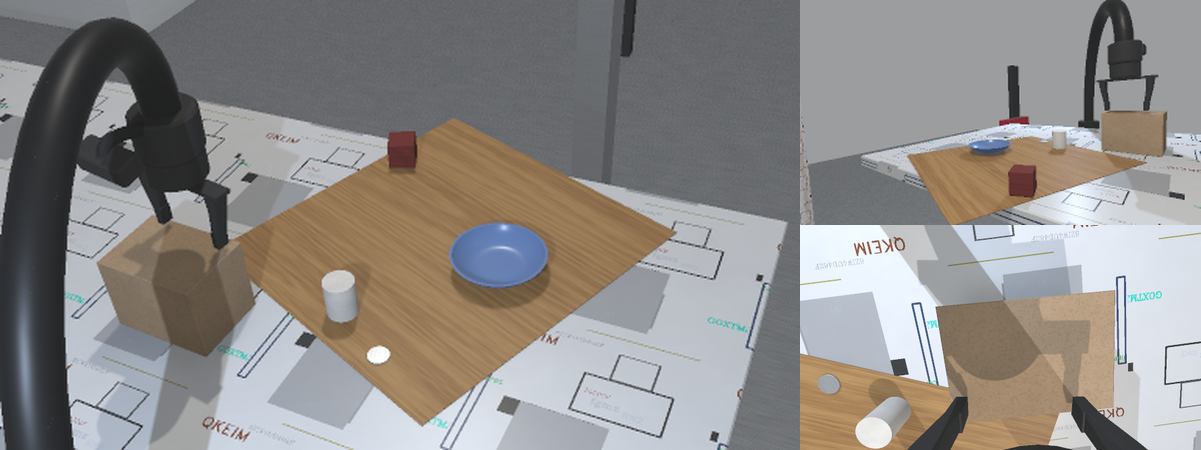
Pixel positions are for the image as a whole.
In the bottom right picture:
- which direction should the robot hand go, and how much, to face the cylinder at 883,422 straight on
A. 0.142 metres to the right, 0.050 metres up
B. 0.142 metres to the left, 0.050 metres up
C. 0.142 metres to the right, 0.050 metres down
D. 0.142 metres to the left, 0.050 metres down
- D
- so is the coin at 829,383 left of the tool tip or what
A. Yes
B. No
- A
- how far do I still have to push forward to be even with the coin at 829,383
A. 0.023 metres
B. 0.047 metres
C. 0.195 metres
D. 0.096 metres
- D
